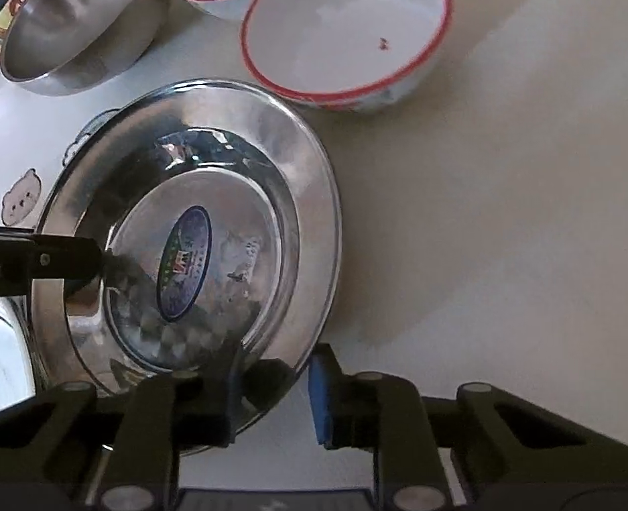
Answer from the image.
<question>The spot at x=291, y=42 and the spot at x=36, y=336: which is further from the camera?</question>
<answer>Comparing how far the spot at x=291, y=42 and the spot at x=36, y=336 are from the camera, the farther is the spot at x=291, y=42.</answer>
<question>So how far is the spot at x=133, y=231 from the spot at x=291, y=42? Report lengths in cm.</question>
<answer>The Euclidean distance from the spot at x=133, y=231 to the spot at x=291, y=42 measures 11.0 cm.</answer>
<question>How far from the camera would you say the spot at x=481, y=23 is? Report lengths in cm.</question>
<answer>In camera coordinates, the spot at x=481, y=23 has a depth of 20.3 cm.</answer>
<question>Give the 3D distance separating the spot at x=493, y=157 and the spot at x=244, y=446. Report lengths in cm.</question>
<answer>The distance of the spot at x=493, y=157 from the spot at x=244, y=446 is about 14.7 cm.</answer>
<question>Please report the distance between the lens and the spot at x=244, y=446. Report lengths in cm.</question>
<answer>The distance between the lens and the spot at x=244, y=446 is 18.0 cm.</answer>
